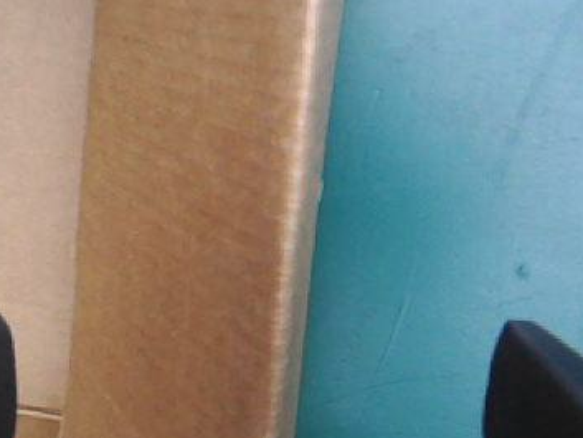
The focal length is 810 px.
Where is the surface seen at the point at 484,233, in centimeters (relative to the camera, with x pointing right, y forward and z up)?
(5.7, 24.7, -0.4)

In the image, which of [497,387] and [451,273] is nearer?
[497,387]

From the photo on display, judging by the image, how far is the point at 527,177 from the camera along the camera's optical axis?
24.4 cm

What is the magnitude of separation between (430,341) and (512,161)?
2.34 inches

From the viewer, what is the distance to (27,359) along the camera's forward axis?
10.46 inches

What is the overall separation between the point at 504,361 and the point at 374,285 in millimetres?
135

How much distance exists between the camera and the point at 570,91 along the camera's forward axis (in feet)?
0.785

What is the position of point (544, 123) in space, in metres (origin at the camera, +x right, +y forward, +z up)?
(0.073, 0.241, 0.028)

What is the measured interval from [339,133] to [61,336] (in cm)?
11.1

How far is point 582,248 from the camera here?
0.805 ft

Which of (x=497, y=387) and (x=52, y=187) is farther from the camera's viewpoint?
(x=52, y=187)

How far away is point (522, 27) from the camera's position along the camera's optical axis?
0.238 m

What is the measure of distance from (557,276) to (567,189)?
0.026 meters

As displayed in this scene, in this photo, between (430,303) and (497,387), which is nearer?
(497,387)

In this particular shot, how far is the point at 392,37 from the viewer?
24.1 centimetres

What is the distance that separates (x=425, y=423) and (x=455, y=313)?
0.116 feet

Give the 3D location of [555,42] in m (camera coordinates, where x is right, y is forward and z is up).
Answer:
(0.076, 0.238, 0.051)

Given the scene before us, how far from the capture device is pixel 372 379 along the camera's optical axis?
0.257 meters

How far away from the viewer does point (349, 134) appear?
24.7 centimetres

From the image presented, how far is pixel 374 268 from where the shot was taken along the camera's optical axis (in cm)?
25.2

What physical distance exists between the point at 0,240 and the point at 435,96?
144 mm
